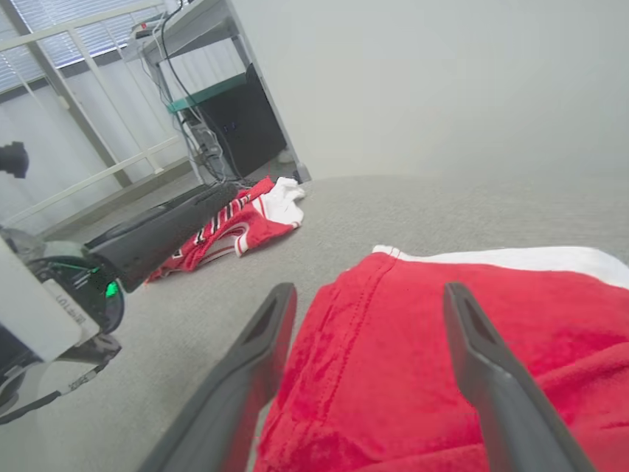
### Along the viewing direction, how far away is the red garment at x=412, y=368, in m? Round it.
Roughly 0.16 meters.

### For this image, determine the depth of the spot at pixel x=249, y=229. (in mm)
About 438 millimeters.

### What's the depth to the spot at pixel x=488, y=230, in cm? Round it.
The depth is 29 centimeters.

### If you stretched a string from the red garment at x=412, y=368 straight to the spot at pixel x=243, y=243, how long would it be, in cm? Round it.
roughly 31 centimeters

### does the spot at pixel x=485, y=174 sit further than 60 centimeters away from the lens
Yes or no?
Yes

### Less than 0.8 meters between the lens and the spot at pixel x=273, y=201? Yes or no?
Yes

